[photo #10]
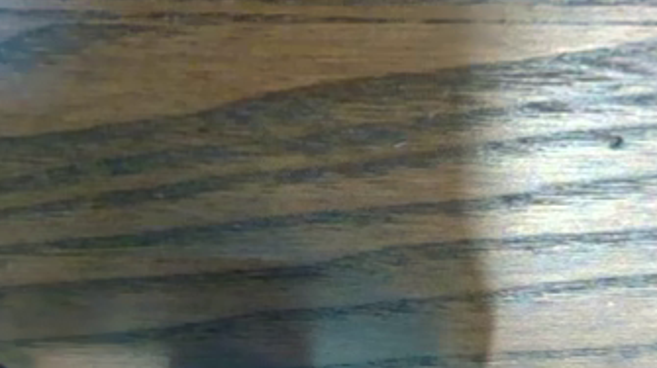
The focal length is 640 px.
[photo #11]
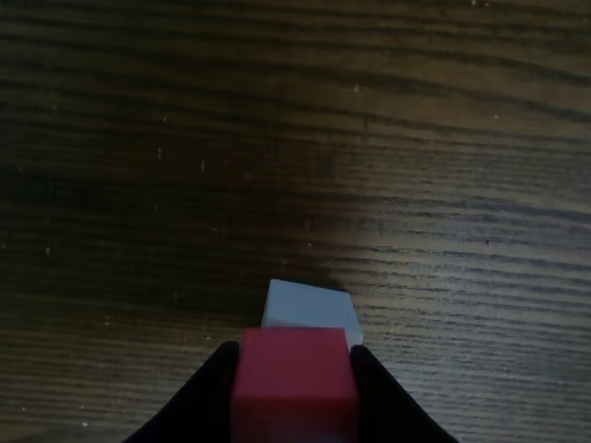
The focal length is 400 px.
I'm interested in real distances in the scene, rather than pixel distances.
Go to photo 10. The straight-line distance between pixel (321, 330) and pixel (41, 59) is 5.8 cm.
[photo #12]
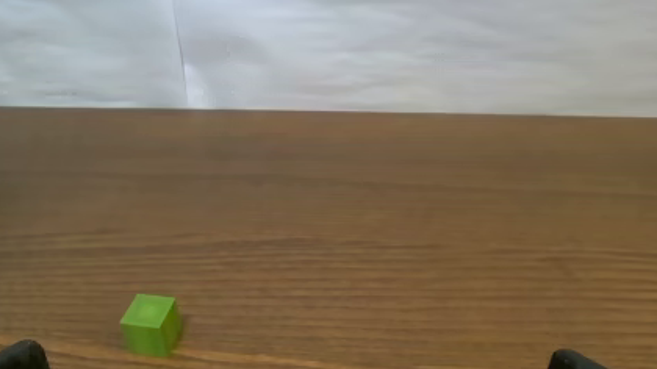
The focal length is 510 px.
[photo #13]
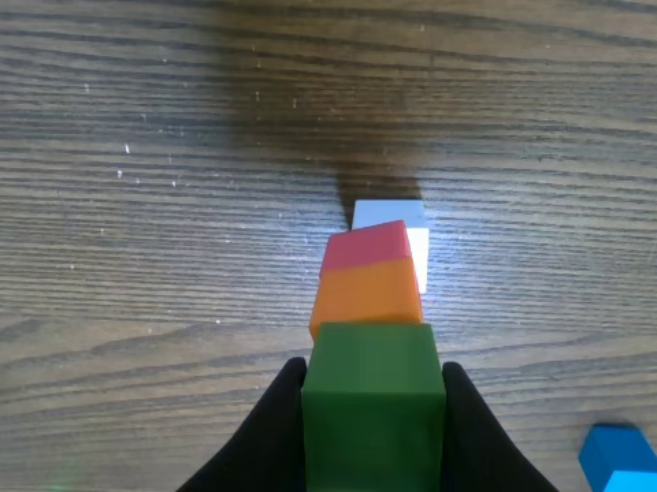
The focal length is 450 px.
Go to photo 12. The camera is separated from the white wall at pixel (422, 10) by 57.9 cm.
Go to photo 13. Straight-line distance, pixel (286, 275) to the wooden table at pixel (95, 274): 8.2 cm.
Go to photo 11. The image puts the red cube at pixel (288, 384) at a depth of 7.8 cm.
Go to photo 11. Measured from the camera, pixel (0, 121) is 11.4 cm away.
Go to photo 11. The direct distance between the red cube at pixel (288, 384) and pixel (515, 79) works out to 10.4 cm.
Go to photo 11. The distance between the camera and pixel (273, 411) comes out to 7.5 cm.
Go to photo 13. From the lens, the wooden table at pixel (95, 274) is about 19.8 cm away.
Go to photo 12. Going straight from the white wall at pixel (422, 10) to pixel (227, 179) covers 28.4 cm.
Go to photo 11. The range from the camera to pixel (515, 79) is 11.4 cm.
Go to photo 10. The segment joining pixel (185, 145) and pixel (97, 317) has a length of 3.3 cm.
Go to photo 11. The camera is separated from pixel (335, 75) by 11.3 cm.
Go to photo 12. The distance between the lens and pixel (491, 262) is 39.3 cm.
